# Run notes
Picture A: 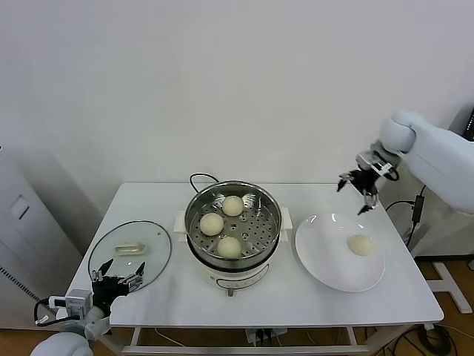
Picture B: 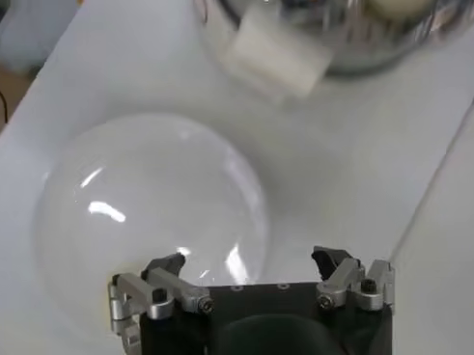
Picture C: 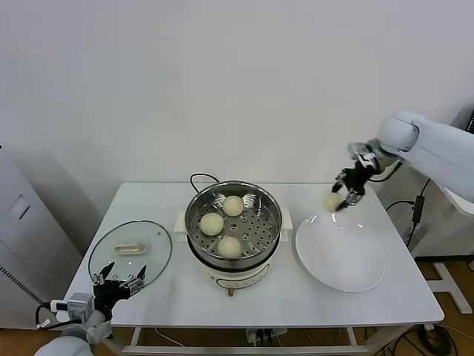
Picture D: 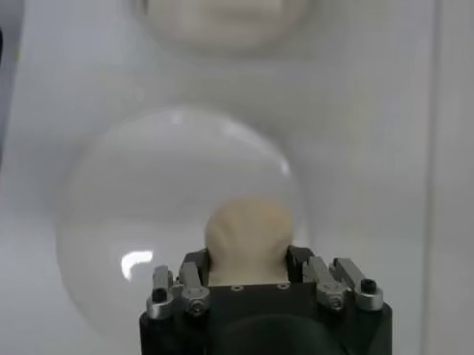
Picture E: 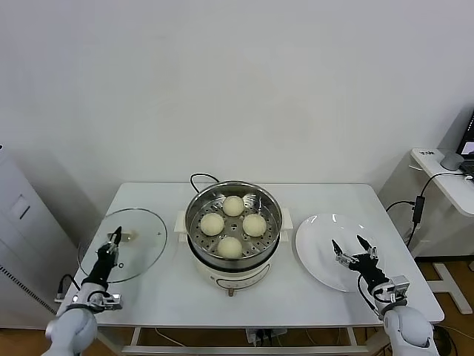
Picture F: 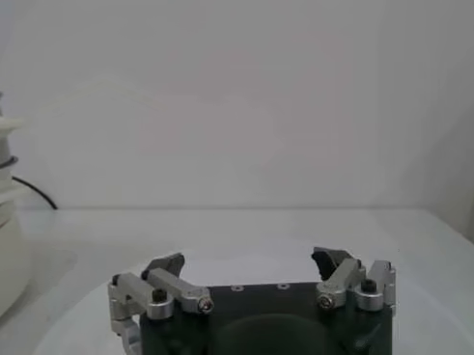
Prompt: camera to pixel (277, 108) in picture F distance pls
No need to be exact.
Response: 21 inches

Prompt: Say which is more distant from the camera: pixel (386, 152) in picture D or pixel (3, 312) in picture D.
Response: Pixel (386, 152) in picture D

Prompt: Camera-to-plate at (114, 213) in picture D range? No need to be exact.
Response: 16 inches

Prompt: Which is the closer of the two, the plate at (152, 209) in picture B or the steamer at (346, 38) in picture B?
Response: The steamer

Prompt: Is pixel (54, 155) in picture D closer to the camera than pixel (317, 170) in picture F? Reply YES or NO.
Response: YES

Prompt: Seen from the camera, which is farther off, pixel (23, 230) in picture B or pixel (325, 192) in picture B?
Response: Pixel (325, 192) in picture B

